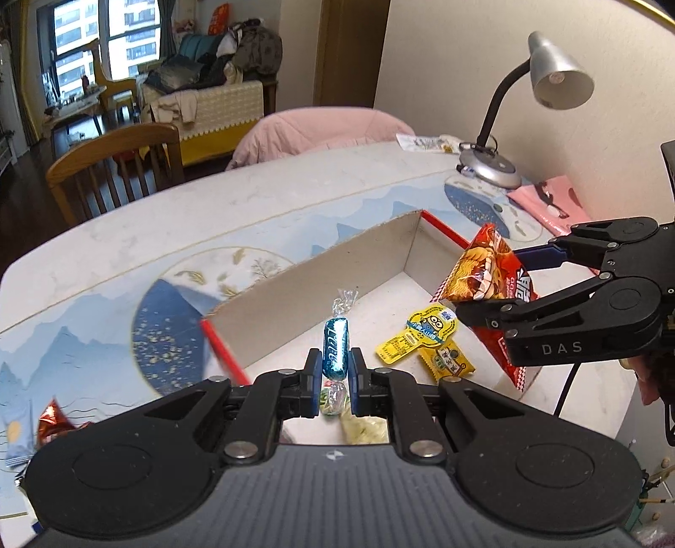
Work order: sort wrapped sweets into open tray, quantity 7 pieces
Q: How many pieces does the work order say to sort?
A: The work order says to sort 7 pieces.
Q: At what distance from the camera does the point at x=244, y=340 appear, in centimeters? A rough figure will do.
A: Around 29 centimetres.
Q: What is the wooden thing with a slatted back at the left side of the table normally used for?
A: It is a chair, used for sitting on.
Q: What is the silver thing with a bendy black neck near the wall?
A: A desk lamp
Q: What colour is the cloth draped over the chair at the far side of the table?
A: Pink
